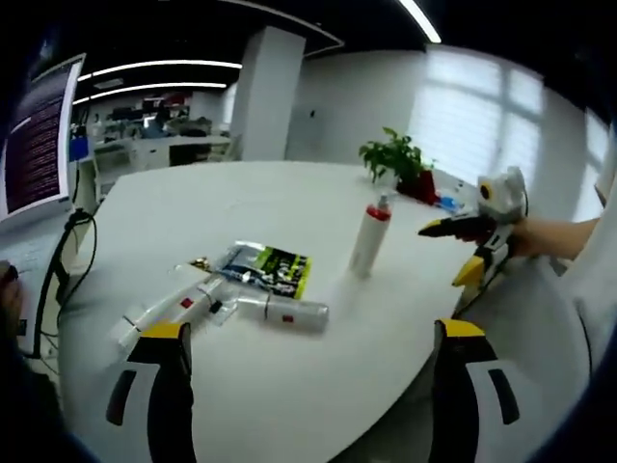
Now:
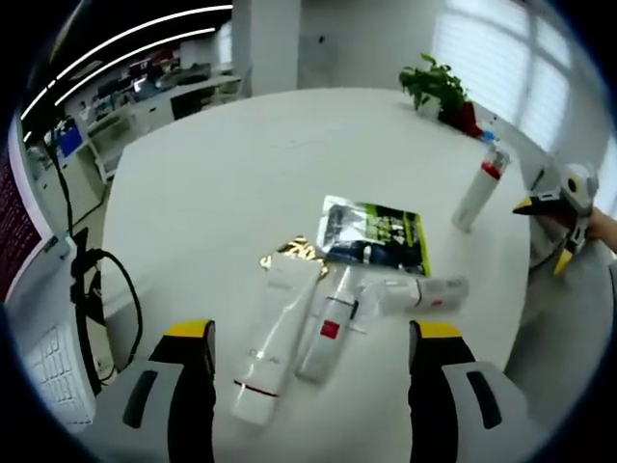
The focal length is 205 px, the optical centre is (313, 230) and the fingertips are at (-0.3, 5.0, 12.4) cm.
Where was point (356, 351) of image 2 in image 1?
[206, 334]
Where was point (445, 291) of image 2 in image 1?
[297, 310]
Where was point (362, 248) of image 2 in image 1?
[244, 272]
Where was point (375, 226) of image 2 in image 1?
[264, 260]
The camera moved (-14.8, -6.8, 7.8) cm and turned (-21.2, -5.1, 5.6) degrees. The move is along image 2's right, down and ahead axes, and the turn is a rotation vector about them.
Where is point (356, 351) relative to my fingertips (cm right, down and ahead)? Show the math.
In image 1: (206, 334)
Lens distortion: too large to triangulate
Depth by eye ≈ 18.1 cm
Right of the camera ≈ 4.4 cm
Down from the camera ≈ 12.4 cm
Offset = (right, down, depth) - fingertips = (4.4, 12.4, 18.1) - (-0.3, 5.0, 12.4) = (4.7, 7.4, 5.7) cm
Between the fingers? no
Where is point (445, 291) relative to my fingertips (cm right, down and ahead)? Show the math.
In image 1: (297, 310)
Lens distortion: too large to triangulate
Depth by eye ≈ 19.5 cm
Right of the camera ≈ 15.5 cm
Down from the camera ≈ 7.1 cm
Offset = (right, down, depth) - fingertips = (15.5, 7.1, 19.5) - (-0.3, 5.0, 12.4) = (15.8, 2.1, 7.1) cm
Between the fingers? no
